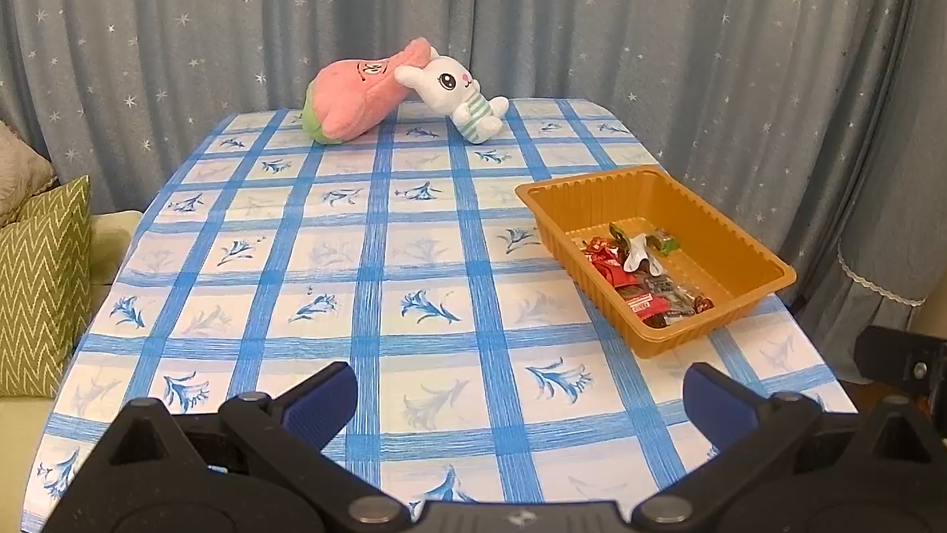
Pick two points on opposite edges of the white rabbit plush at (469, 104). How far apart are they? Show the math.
Real size ≈ 16.0 cm
Edge pixels: (424, 66), (500, 130)
Size in pixels = √((500 - 424)² + (130 - 66)²) = 99 px
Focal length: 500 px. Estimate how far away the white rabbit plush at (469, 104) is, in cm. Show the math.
Distance from the camera = focal length × real size / size in pixels = 500 × 16.0 / 99 = 80.8 cm
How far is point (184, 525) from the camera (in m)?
0.047
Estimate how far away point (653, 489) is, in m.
0.347
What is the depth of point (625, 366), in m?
0.455
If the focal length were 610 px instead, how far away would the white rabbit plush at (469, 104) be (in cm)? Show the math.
Distance from the camera = focal length × real size / size in pixels = 610 × 16.0 / 99 = 98.6 cm
